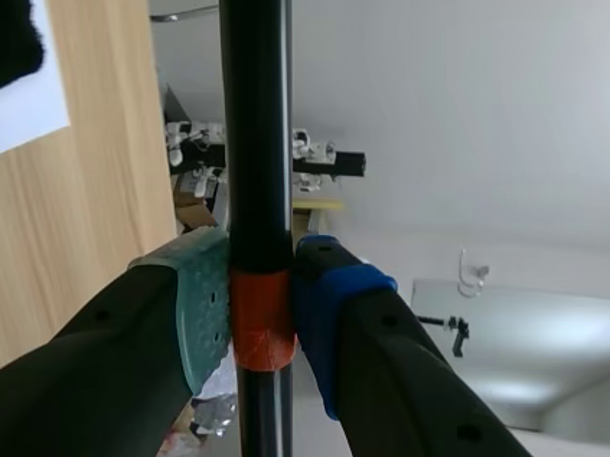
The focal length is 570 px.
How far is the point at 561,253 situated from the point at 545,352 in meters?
0.435

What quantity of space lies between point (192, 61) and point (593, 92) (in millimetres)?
1214

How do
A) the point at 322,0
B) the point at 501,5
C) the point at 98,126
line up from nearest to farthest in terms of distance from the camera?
the point at 98,126
the point at 501,5
the point at 322,0

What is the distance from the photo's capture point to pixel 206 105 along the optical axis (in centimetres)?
201.9

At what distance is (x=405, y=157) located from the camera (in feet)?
6.732

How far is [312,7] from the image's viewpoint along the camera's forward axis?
5.019 feet

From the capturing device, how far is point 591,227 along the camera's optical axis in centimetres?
220.0

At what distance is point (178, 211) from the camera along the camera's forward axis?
2319 millimetres

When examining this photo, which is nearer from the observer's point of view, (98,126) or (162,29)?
(98,126)

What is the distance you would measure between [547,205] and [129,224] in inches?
74.88

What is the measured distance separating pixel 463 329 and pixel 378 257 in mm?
1138

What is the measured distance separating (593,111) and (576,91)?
108mm

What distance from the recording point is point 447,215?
7.720 ft

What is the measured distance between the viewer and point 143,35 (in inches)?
22.95

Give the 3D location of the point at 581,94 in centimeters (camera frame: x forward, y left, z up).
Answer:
(159.7, -79.3, 38.4)

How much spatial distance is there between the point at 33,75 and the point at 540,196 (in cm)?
205.1

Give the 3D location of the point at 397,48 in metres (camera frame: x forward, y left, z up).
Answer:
(1.595, -0.260, 0.508)

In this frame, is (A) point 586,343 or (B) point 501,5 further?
(A) point 586,343

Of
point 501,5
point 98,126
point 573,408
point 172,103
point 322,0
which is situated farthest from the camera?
point 573,408

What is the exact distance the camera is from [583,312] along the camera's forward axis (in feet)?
7.624

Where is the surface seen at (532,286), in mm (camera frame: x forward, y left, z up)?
(2403, -981, -249)

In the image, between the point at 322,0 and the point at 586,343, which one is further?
the point at 586,343

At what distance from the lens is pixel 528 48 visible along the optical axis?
4.903 ft
